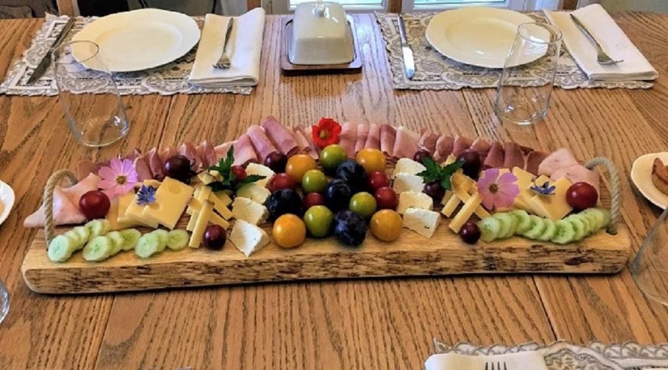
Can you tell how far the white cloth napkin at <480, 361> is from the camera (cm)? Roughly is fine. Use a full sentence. In this image, the depth of the white cloth napkin at <480, 361> is roughly 114 centimeters.
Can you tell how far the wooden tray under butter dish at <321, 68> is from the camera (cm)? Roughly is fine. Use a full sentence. In this image, the depth of the wooden tray under butter dish at <321, 68> is roughly 160 centimeters.
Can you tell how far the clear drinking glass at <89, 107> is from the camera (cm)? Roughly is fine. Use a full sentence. In this image, the depth of the clear drinking glass at <89, 107> is roughly 149 centimeters.
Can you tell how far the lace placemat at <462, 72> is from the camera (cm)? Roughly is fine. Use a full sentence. In this image, the depth of the lace placemat at <462, 72> is roughly 159 centimeters.
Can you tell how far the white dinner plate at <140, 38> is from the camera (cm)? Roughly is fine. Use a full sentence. In this image, the depth of the white dinner plate at <140, 38> is roughly 166 centimeters.
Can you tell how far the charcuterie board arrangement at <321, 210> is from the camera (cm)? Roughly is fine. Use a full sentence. In this image, the depth of the charcuterie board arrangement at <321, 210> is roughly 124 centimeters.
